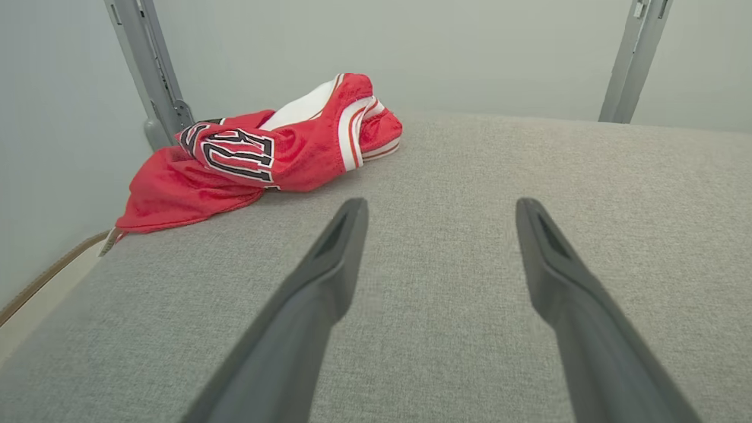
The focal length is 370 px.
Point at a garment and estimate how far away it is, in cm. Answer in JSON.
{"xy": [283, 150], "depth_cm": 33.4}
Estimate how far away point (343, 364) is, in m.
0.220
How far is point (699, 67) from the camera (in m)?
0.747
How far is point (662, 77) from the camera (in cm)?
76.7
